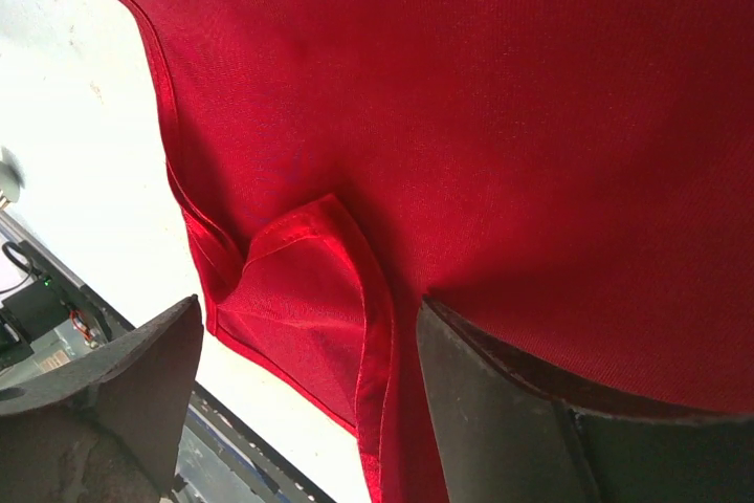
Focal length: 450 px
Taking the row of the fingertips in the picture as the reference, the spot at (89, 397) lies below it.
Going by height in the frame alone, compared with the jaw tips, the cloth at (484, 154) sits higher.
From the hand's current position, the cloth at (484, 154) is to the right.
